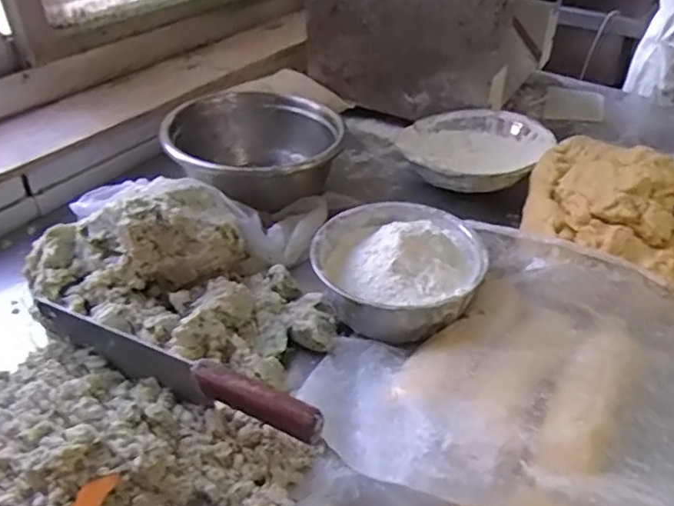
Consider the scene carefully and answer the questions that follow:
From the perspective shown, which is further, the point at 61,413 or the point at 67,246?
the point at 67,246

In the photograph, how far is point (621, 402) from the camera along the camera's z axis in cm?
55.9

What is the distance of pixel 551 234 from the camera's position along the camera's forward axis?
0.71 meters

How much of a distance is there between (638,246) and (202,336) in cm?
48.8

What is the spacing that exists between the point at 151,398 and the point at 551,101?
949mm

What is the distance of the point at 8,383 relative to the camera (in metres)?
0.62

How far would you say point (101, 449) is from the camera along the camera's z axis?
53.2cm

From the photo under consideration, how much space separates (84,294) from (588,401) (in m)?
0.53

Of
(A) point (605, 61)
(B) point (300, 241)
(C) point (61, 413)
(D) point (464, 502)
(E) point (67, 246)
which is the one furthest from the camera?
(A) point (605, 61)

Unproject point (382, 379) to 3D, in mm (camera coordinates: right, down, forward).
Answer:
(46, 125, 601)

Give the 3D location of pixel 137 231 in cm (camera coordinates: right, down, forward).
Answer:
(-20.0, -2.2, 64.5)

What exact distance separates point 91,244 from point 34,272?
95 millimetres

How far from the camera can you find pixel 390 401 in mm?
573

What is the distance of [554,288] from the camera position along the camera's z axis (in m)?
0.65

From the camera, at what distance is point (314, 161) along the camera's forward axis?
2.684ft

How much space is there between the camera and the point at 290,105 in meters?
0.93

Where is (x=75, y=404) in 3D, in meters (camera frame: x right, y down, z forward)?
(-0.229, 0.134, 0.562)

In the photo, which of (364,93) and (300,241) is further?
(364,93)

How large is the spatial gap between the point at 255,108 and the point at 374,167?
207 mm

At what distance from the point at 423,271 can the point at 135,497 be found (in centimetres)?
34.7

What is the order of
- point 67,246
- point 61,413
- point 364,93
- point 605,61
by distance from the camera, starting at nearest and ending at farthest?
point 61,413 → point 67,246 → point 364,93 → point 605,61

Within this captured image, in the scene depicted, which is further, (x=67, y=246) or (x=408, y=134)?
(x=408, y=134)

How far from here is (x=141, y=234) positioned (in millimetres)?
649
